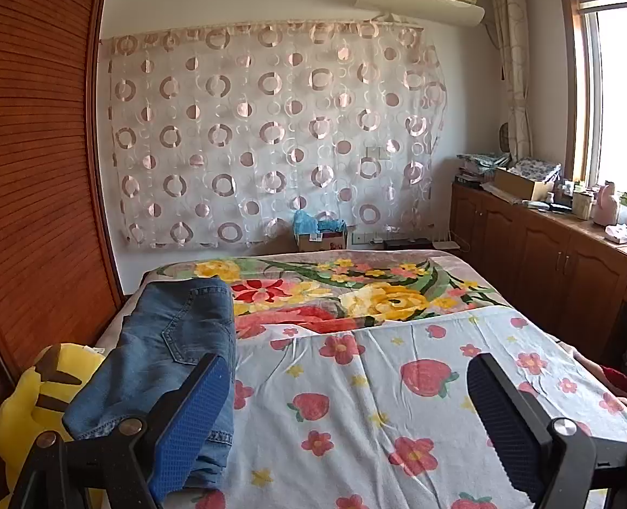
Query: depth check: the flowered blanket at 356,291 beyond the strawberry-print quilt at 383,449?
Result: Yep
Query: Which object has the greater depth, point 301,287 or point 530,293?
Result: Point 530,293
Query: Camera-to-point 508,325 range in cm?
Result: 52.0 centimetres
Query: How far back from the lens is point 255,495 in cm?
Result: 26.7 centimetres
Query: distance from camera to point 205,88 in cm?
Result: 181.2 centimetres
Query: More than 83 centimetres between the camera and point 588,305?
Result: Yep
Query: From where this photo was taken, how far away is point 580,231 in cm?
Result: 119.6 centimetres
